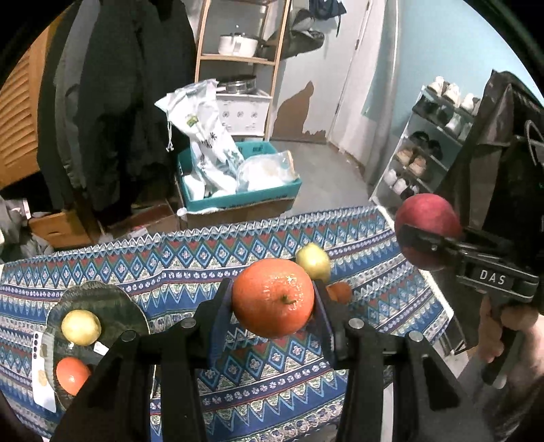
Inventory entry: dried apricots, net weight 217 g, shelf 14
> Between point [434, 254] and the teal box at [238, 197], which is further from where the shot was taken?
Farther: the teal box at [238, 197]
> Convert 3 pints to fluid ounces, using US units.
Three US pints equal 48 US fluid ounces.
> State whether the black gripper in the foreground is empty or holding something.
Holding a round reddish fruit
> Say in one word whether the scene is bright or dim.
Bright
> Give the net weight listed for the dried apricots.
The listed net weight is 217 g.
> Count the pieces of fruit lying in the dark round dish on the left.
There are two pieces of fruit in the dish.
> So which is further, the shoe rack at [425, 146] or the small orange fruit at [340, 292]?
The shoe rack is more distant.
